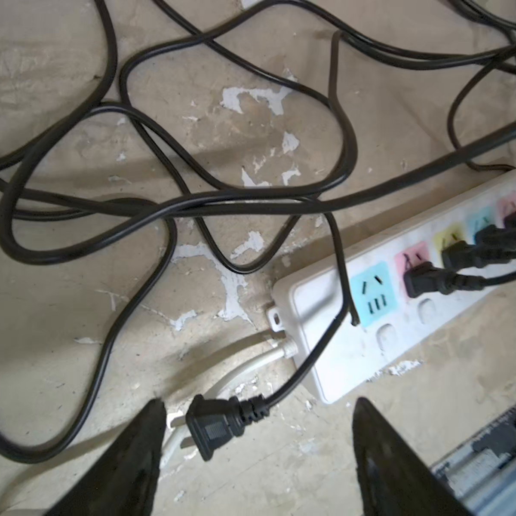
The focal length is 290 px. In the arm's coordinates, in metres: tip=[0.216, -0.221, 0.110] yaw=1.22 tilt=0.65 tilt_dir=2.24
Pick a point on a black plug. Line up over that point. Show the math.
Black plug: pixel (218, 420)
Where the gripper would land: (205, 347)
Gap right in the picture: about -0.001 m
Gap up in the picture: about -0.025 m
Picture right, in the arm's axes = (cos(yaw), sin(yaw)) = (cos(1.22), sin(1.22)) = (0.344, 0.939)
Picture up, in the arm's axes = (-sin(yaw), cos(yaw)) = (-0.939, 0.344)
Move = gap right * picture right + gap up * picture up = -0.001 * (0.344, 0.939) + (-0.025) * (-0.939, 0.344) = (0.023, -0.010) m
Target = tip + move = (0.216, -0.221) + (0.023, -0.010) = (0.239, -0.231) m
Distance to move = sqrt(0.023^2 + (-0.010)^2) = 0.025 m
Already lined up (within 0.02 m)? 0.025 >= 0.02, so no
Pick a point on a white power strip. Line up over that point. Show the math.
White power strip: pixel (399, 321)
Where the gripper would land: (205, 347)
Gap right in the picture: about 0.132 m
Gap up in the picture: about 0.013 m
Picture right, in the arm's axes = (cos(yaw), sin(yaw)) = (cos(1.22), sin(1.22)) = (0.344, 0.939)
Picture up, in the arm's axes = (-sin(yaw), cos(yaw)) = (-0.939, 0.344)
Move = gap right * picture right + gap up * picture up = 0.132 * (0.344, 0.939) + 0.013 * (-0.939, 0.344) = (0.033, 0.128) m
Target = tip + move = (0.216, -0.221) + (0.033, 0.128) = (0.249, -0.093) m
Distance to move = sqrt(0.033^2 + 0.128^2) = 0.132 m
Already lined up (within 0.02 m)? 0.132 >= 0.02, so no
